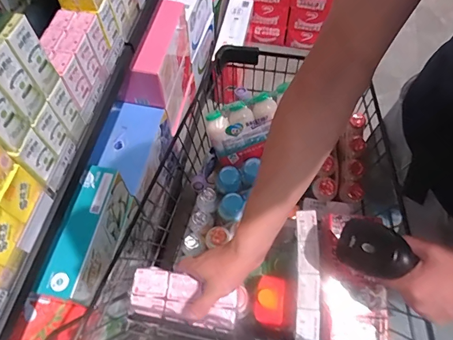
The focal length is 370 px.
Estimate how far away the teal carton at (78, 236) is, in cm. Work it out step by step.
Opposite edges: (118, 173), (60, 299)
Actual size ≈ 29.4 cm
Size in the image = √((118 - 60)² + (299 - 173)²) = 139 px
Depth = focal length × actual size / size in the image = 370 × 29.4 / 139 = 78.3 cm
